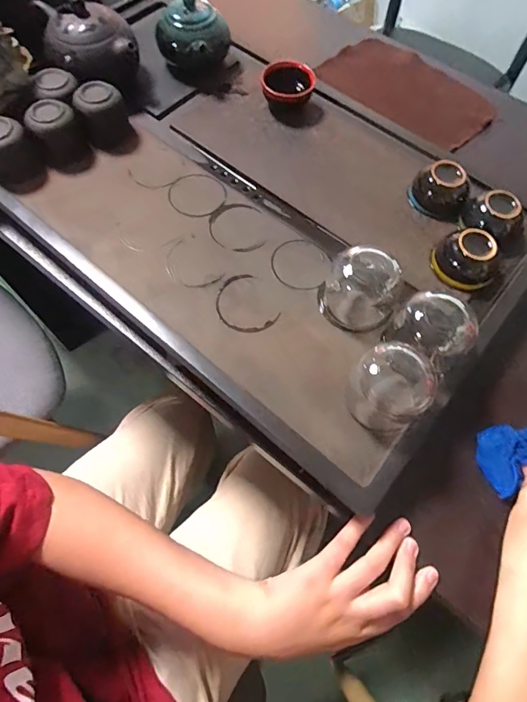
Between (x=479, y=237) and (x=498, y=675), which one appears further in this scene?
(x=479, y=237)

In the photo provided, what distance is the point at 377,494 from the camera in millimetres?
304

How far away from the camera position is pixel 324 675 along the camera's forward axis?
2.780ft

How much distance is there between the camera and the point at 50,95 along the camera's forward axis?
16.10 inches

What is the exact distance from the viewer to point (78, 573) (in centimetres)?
31.6

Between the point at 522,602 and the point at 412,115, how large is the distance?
24.31 inches

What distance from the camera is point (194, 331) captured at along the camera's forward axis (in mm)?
355

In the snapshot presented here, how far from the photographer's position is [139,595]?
319 mm

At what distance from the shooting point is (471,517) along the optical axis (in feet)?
1.109

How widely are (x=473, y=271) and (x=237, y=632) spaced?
0.360 meters

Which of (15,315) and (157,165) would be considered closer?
(157,165)

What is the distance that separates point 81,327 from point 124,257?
711 millimetres

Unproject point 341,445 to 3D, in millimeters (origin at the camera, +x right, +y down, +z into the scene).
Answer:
(61, 74, 325)

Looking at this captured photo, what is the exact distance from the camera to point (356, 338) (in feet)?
1.203

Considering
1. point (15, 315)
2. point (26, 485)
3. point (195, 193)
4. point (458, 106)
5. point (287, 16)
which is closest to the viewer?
point (26, 485)

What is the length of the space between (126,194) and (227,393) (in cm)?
23.2

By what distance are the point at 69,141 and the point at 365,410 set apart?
1.264ft

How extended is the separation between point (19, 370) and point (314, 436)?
22.47 inches

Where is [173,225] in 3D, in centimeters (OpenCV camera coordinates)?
(-8.8, -12.3, 40.5)

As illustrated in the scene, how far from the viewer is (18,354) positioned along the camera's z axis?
27.31 inches

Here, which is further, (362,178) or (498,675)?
(362,178)

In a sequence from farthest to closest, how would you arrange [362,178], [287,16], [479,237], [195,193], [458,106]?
[287,16]
[458,106]
[362,178]
[195,193]
[479,237]

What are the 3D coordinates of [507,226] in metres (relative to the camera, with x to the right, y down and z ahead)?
(0.233, -0.119, 0.396)
